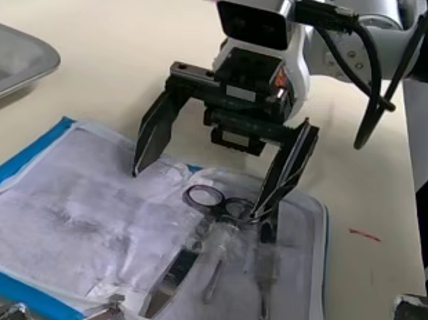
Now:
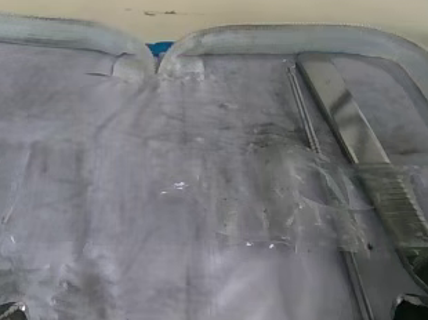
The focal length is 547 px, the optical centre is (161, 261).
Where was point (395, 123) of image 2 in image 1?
[291, 235]
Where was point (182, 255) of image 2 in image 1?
[165, 245]
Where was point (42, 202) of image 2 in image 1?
[115, 209]
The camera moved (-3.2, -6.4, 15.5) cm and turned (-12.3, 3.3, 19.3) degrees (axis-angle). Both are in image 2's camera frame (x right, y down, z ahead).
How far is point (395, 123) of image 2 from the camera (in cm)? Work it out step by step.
In image 1: (291, 235)
Lens distortion: small
With the camera's turn undone = (291, 235) rotated by (12.3, -3.3, -19.3) degrees = (227, 79)
Parallax in x = 227 − 395 = -168 px
Pixels from centre = 227 − 161 = 66 px
Depth = (focal length × move right − pixels from centre × move ahead) / parallax = (547 × (-3.2) − 66 × 15.5) / (-168) = (-1750.4 − 1023) / (-168) = -2773.4 / (-168) = 16.5 cm
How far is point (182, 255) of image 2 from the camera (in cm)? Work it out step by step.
In image 1: (165, 245)
Lens distortion: small
With the camera's turn undone = (165, 245) rotated by (12.3, -3.3, -19.3) degrees = (108, 132)
Parallax in y = 132 − 255 = -123 px
Pixels from centre = 132 − 261 = -129 px
Depth = (focal length × move down − pixels from centre × move ahead) / parallax = (547 × (-6.4) − (-129) × 15.5) / (-123) = (-3500.8 − (-1999.5)) / (-123) = -1501.3 / (-123) = 12.2 cm
